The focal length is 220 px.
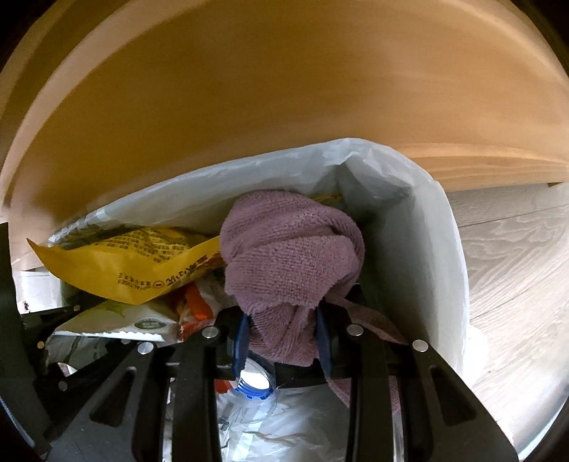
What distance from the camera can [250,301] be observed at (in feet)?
0.268

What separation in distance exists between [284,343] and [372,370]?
0.047 meters

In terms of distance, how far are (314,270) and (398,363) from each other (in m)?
0.049

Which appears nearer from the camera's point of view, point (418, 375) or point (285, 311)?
point (418, 375)

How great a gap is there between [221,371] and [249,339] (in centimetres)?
2.8

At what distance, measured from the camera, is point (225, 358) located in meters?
0.065

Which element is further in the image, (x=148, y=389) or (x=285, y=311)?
(x=285, y=311)

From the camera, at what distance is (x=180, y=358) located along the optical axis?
61 millimetres

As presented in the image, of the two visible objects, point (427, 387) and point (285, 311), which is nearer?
point (427, 387)

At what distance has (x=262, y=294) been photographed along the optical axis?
0.081 metres

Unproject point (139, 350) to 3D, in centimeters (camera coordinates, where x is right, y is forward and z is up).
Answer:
(-5.4, 6.1, -4.3)

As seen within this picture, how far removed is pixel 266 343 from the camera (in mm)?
91

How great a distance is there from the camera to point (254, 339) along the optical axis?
9.1 cm

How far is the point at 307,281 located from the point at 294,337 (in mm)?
30

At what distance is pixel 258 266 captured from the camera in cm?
8.3

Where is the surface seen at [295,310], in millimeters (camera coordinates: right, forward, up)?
(6, 92, -33)

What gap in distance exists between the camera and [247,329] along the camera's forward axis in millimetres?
88

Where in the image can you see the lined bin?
(437,249)
